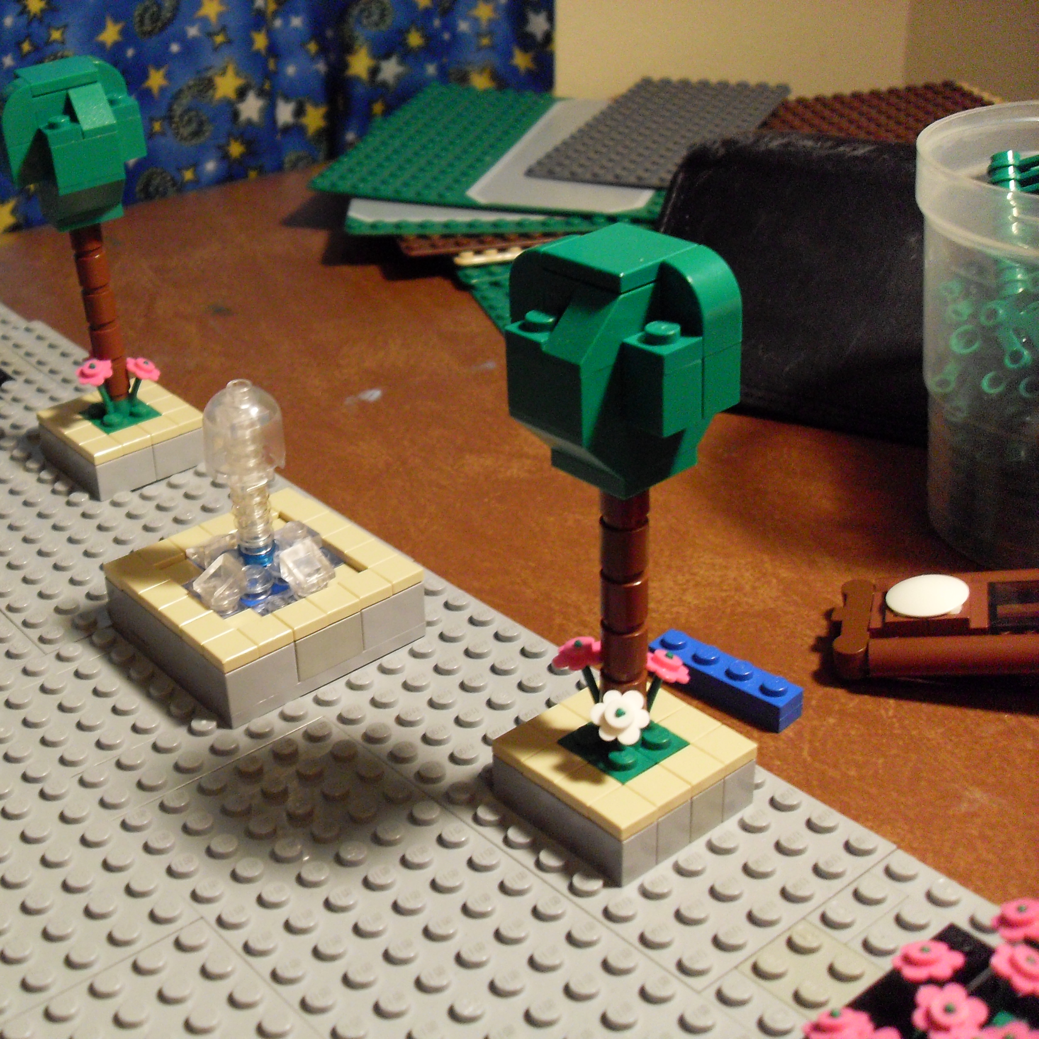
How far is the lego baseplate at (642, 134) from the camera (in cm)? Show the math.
Edges: (527, 173), (789, 91)
True size ≈ 10.6 cm
Size in the image = √((789 − 527)² + (173 − 91)²) = 275 px
Focal length ≈ 1480 px
Depth = focal length × true size ÷ size in the image = 1480 × 10.6 ÷ 275 = 57.0 cm
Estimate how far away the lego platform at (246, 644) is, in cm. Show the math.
Edges: (145, 654), (396, 550)
True size ≈ 5.7 cm
Size in the image = √((396 − 145)² + (654 − 550)²) = 272 px
Depth = focal length × true size ÷ size in the image = 1480 × 5.7 ÷ 272 = 31.0 cm
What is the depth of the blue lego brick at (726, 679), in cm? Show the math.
Edges: (650, 643), (800, 714)
True size ≈ 3.4 cm
Size in the image = √((800 − 650)² + (714 − 643)²) = 166 px
Depth = focal length × true size ÷ size in the image = 1480 × 3.4 ÷ 166 = 30.3 cm
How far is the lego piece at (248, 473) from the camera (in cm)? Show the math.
Edges: (239, 379), (253, 559)
True size ≈ 3.6 cm
Size in the image = √((253 − 239)² + (559 − 379)²) = 181 px
Depth = focal length × true size ÷ size in the image = 1480 × 3.6 ÷ 181 = 29.4 cm
